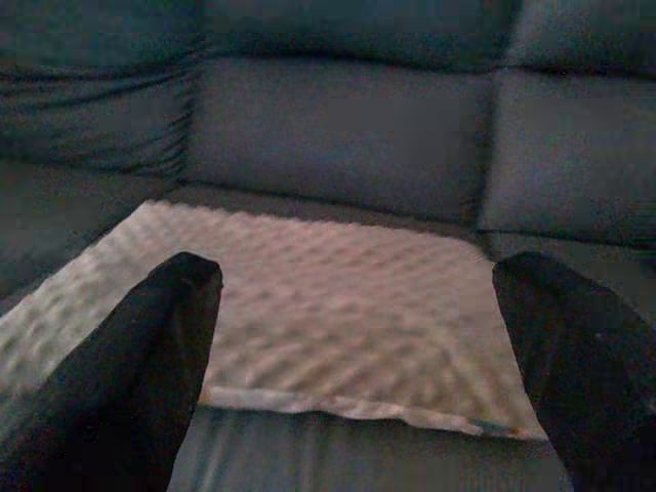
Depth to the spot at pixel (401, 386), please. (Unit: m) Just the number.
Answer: 0.299
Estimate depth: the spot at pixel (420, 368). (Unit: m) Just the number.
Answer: 0.303
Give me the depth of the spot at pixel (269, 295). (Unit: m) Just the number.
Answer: 0.357
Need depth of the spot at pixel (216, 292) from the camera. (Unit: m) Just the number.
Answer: 0.098
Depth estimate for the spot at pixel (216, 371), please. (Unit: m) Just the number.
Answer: 0.310
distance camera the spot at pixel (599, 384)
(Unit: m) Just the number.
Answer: 0.065
